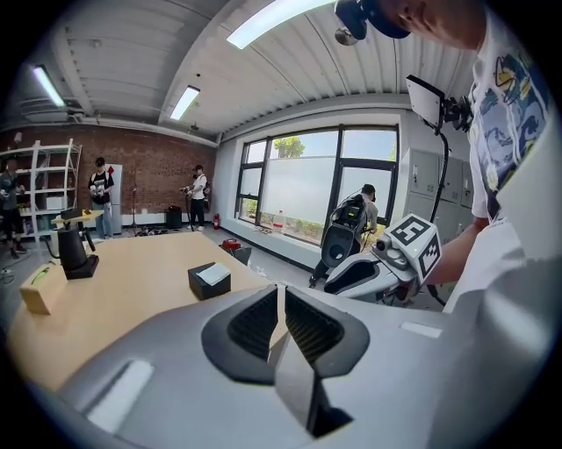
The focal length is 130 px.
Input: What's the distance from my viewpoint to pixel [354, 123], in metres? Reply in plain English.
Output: Its depth is about 1.70 meters.
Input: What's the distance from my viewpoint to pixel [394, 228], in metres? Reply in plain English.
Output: I'd say 0.19 meters.
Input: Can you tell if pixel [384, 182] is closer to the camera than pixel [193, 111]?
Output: Yes.
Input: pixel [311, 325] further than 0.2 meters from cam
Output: No.
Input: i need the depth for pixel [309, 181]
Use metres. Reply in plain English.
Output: I'd estimate 2.32 meters.
